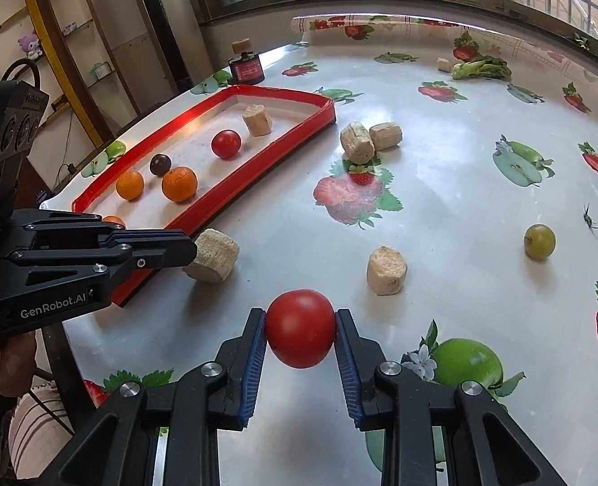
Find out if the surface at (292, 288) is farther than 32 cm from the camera No
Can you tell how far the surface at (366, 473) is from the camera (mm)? The depth is 103 mm.
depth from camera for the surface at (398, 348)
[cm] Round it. Around 14 cm.
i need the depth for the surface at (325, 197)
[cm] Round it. Depth: 23 cm.
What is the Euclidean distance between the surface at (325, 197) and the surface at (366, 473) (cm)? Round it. 20 cm or so.
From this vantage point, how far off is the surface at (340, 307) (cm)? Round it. It's 17 cm away.
